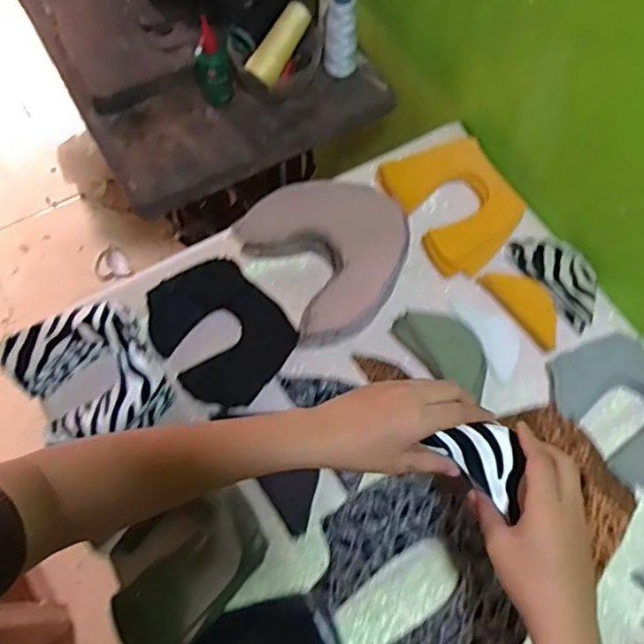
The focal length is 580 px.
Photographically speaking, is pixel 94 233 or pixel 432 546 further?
pixel 94 233

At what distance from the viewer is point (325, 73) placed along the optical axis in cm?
80.8

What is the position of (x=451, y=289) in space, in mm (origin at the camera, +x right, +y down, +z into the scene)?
(152, -38, 684)

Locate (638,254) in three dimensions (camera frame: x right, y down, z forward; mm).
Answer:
(324, -69, 600)

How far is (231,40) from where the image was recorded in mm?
756

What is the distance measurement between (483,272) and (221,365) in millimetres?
321

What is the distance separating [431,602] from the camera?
548mm

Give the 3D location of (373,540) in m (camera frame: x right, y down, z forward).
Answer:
(0.050, 0.210, 0.562)

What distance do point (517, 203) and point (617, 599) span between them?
17.16 inches

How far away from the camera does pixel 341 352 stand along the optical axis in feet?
2.13

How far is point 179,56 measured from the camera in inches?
31.99

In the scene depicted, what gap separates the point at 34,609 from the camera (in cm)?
108.5

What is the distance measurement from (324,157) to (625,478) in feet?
2.65

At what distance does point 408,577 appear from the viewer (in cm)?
55.8

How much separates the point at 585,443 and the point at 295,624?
1.080 ft

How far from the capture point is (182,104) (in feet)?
2.58

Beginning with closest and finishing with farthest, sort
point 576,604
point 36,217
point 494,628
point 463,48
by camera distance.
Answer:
point 576,604 → point 494,628 → point 463,48 → point 36,217

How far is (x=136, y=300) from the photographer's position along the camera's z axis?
66.5cm

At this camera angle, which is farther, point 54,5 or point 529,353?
point 54,5

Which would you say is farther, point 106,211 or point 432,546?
point 106,211

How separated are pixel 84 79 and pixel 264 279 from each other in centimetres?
39.3

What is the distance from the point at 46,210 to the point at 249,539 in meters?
1.34

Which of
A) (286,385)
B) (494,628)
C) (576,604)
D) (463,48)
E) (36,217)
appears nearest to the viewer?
(576,604)
